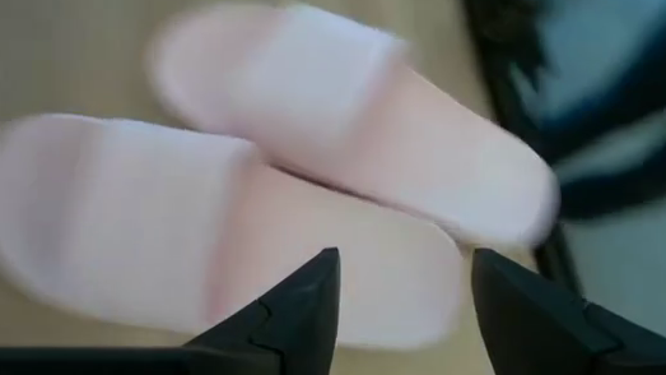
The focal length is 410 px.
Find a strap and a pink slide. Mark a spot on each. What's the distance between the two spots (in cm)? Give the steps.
Strap: pixel (163, 172), depth ≈ 17.5 cm
Pink slide: pixel (144, 225), depth ≈ 17.1 cm
Offset across the image ≈ 2.3 cm
Depth offset = 17.5 - 17.1 = 0.4 cm
Distance = √(offset across the image² + depth offset²) = √(2.3² + 0.4²) = 2.3 cm
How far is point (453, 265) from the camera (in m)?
0.237
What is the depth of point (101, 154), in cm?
17.1
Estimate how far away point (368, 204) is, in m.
0.232
